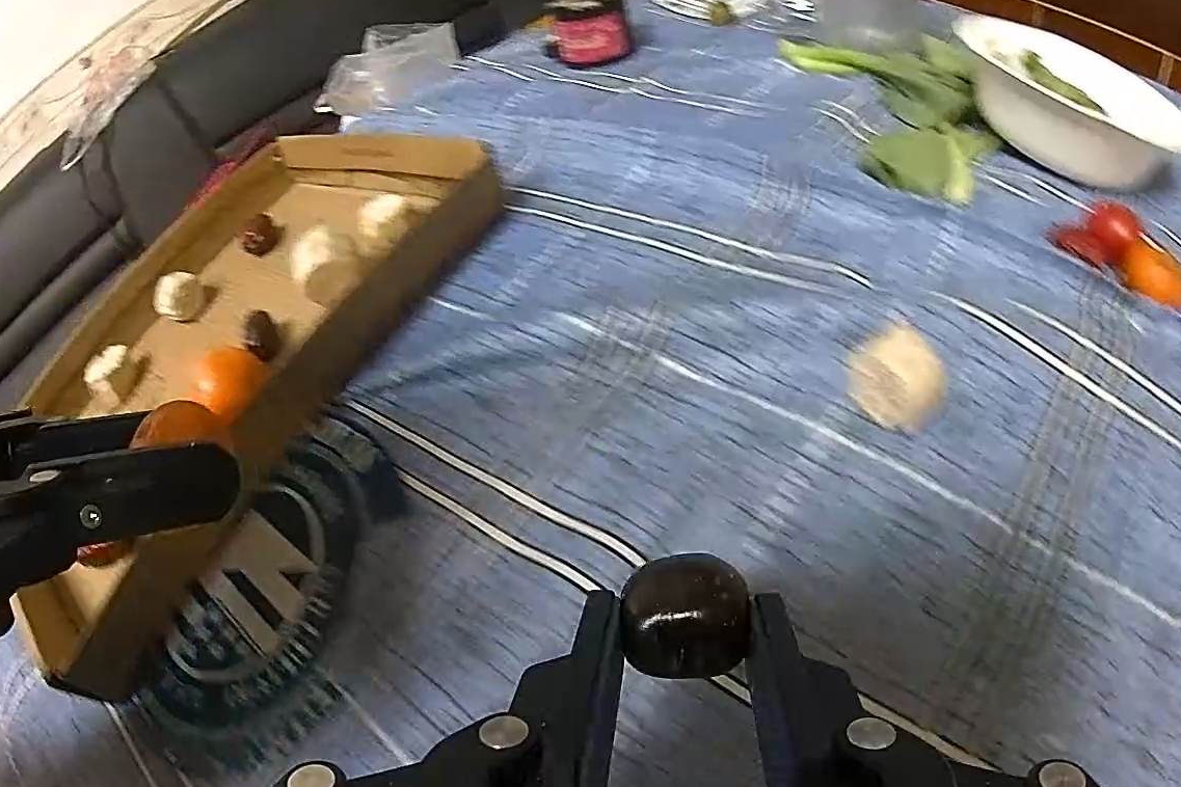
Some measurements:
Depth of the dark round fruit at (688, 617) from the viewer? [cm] 11 centimeters.
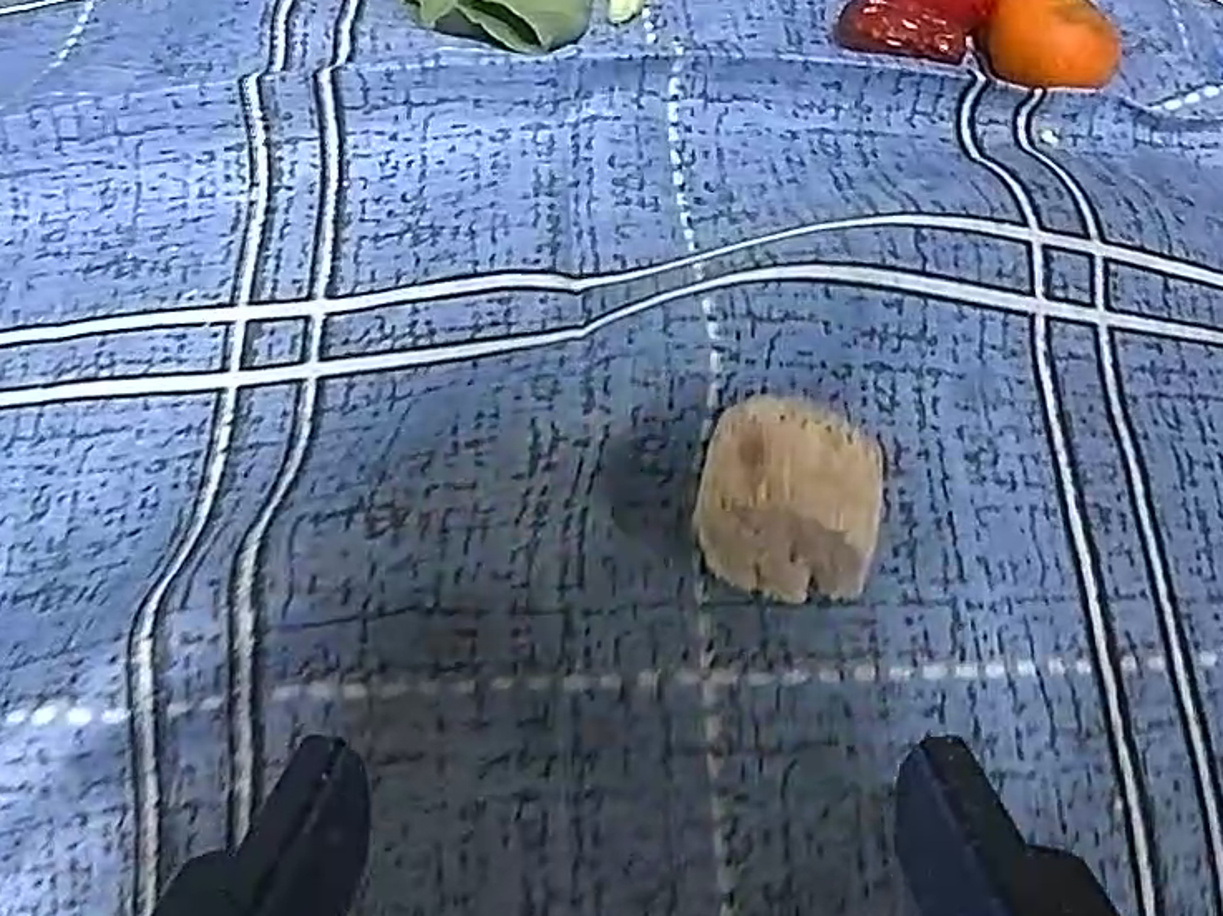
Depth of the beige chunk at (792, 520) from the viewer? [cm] 14 centimeters.
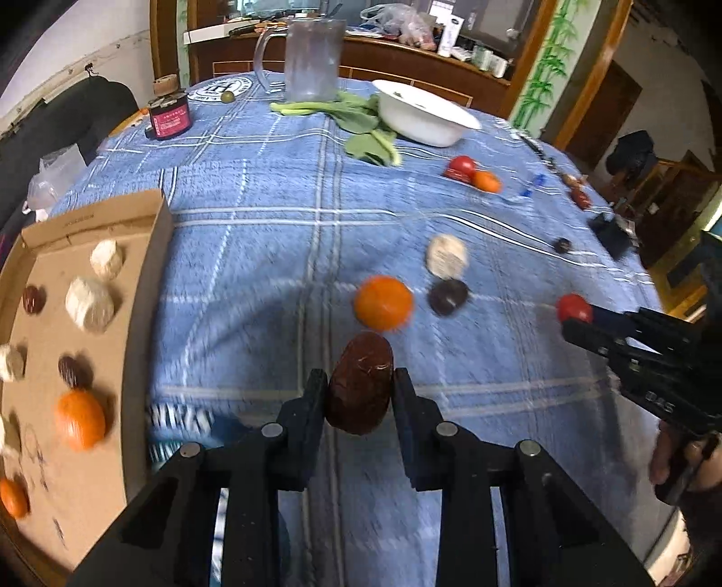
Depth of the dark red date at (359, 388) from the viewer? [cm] 10 centimeters.
